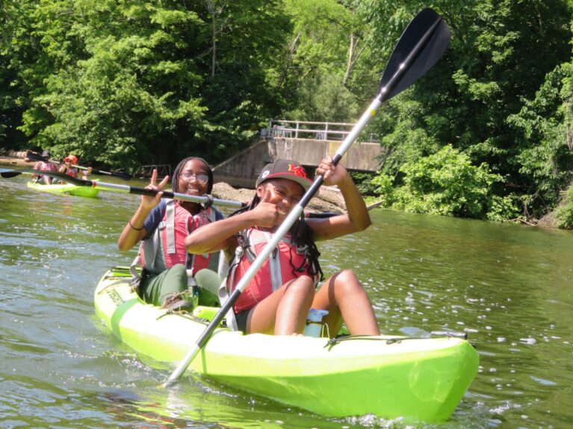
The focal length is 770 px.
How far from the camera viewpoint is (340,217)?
183 inches

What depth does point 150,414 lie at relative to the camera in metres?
3.90

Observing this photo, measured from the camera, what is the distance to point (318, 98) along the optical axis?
32.3m

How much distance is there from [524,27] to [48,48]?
61.4 ft

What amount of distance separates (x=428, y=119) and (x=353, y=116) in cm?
997

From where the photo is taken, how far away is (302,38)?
3816cm

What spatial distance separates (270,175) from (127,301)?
1800mm

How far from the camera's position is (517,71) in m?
22.7

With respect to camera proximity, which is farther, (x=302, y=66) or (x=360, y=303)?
(x=302, y=66)

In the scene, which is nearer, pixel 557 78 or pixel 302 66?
pixel 557 78

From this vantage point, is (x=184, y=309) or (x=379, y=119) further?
(x=379, y=119)

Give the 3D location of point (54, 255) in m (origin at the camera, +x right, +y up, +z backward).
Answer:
(-2.62, -0.46, -8.73)

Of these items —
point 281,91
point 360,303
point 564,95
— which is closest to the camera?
point 360,303

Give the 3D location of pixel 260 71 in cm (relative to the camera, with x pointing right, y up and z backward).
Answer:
(-97, 532, -2873)

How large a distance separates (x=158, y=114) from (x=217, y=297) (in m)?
21.8

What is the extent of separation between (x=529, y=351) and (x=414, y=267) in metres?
4.33

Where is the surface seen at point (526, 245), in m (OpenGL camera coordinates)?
(4.42, -0.58, -14.26)

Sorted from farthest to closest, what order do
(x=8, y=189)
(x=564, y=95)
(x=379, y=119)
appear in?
(x=379, y=119)
(x=564, y=95)
(x=8, y=189)

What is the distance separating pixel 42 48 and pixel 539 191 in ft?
69.4

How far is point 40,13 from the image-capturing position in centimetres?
3082

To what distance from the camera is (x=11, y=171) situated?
5501 millimetres

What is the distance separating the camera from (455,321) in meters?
6.74

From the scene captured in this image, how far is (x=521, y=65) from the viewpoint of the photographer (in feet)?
75.2
